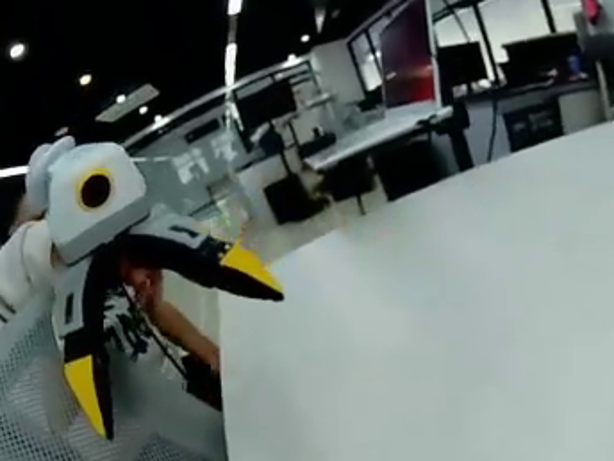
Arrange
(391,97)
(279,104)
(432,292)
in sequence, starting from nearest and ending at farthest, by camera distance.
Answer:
(432,292), (391,97), (279,104)

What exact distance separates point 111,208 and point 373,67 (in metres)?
4.95

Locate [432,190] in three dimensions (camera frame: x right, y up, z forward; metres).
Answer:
(0.198, 0.068, 0.584)

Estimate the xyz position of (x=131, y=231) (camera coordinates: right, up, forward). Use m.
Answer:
(-0.131, 0.005, 0.259)

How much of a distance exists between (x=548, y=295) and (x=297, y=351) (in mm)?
221

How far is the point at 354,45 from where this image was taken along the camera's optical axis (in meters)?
4.64

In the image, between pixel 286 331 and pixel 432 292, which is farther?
pixel 286 331

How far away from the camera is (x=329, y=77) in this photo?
15.751 ft

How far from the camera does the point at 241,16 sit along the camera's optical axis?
11.805 feet

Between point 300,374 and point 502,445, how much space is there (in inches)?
6.98

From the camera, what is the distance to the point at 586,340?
0.19m

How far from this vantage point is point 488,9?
3.01 m

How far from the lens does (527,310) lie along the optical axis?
241mm

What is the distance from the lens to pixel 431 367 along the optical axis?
0.774 ft

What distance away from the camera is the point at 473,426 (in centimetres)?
17.6

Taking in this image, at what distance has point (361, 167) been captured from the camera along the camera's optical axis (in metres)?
2.83

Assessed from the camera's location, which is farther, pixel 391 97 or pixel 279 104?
pixel 279 104

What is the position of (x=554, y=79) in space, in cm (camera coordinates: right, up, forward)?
(128.7, 93.0, 168.7)

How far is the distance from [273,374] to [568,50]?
2.74 m

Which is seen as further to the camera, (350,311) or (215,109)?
(215,109)

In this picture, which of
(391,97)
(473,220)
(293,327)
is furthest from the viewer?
(391,97)

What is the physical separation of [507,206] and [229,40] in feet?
14.02

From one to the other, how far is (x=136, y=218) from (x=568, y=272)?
1.121 ft
